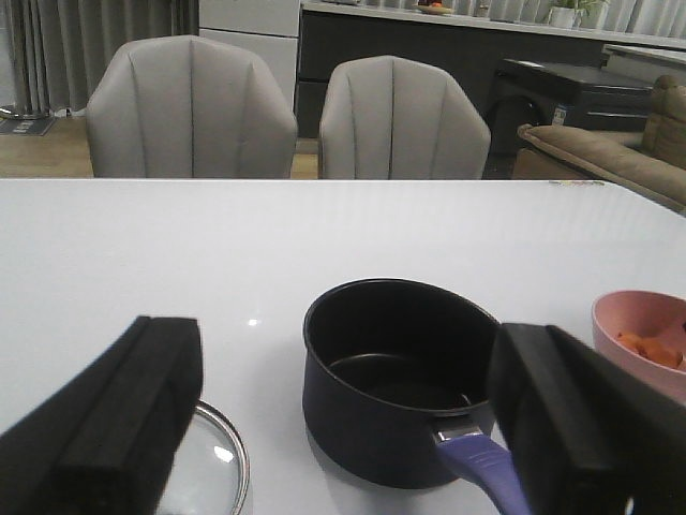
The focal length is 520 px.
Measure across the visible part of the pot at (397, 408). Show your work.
Physical size ≈ 17.6 cm
Opposite edges: (387, 279), (420, 487)
Size in the image = √((420 − 387)² + (487 − 279)²) = 211 px
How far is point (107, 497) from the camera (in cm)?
6.8
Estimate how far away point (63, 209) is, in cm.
74.9
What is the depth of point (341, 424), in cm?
38.3
